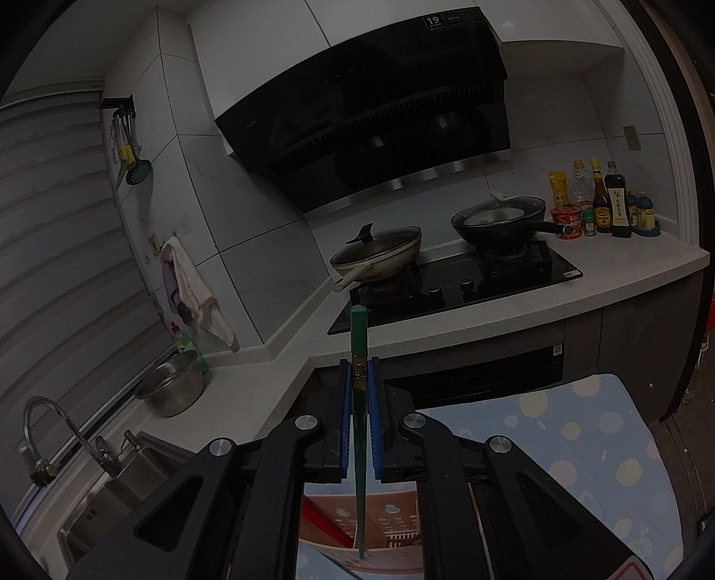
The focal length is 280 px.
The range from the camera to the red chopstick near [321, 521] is 9.1 in.
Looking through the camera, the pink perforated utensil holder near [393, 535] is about 10.3 in away.
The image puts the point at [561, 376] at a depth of 23.3 in.
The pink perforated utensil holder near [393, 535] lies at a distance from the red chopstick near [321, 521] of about 4.3 in.
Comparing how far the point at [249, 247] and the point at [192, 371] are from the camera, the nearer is the point at [192, 371].
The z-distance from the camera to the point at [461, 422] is 16.5 in.
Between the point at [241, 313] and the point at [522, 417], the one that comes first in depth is the point at [522, 417].
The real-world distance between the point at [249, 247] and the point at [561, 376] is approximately 39.7 in.
